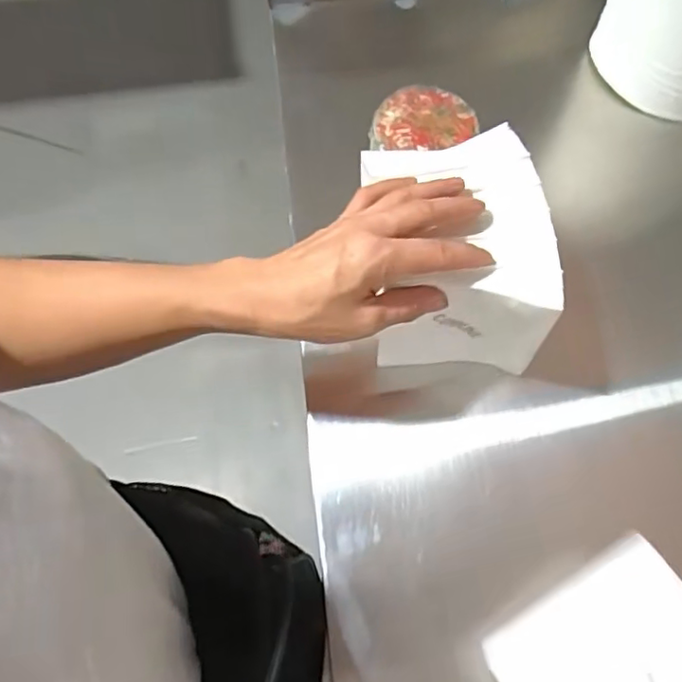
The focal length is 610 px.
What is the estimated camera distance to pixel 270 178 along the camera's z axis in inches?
64.27

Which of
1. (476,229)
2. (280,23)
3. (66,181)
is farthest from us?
(66,181)

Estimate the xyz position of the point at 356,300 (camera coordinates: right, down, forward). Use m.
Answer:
(0.010, -0.025, 0.348)

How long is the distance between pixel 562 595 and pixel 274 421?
108.5cm

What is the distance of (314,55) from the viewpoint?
71.9 cm

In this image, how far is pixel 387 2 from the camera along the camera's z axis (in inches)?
25.21

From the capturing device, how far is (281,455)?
1.41 meters

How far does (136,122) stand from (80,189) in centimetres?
25.9

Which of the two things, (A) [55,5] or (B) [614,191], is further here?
(A) [55,5]

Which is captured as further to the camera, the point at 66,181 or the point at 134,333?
the point at 66,181

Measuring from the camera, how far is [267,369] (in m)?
1.46

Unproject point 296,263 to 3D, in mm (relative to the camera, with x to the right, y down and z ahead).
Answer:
(-25, -47, 354)

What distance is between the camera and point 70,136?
5.944ft

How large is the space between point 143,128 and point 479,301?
1.70m

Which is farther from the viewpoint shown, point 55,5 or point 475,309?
point 55,5

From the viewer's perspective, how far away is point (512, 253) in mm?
389

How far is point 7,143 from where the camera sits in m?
1.80

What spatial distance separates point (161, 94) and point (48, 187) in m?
0.43

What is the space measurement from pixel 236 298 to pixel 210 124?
5.104ft

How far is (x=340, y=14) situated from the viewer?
2.153 ft

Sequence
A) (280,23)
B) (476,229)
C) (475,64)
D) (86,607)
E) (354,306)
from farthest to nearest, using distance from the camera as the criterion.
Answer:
(475,64), (280,23), (476,229), (354,306), (86,607)

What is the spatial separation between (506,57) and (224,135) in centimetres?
113.3

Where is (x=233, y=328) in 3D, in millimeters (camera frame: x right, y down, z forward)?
(-61, -10, 360)
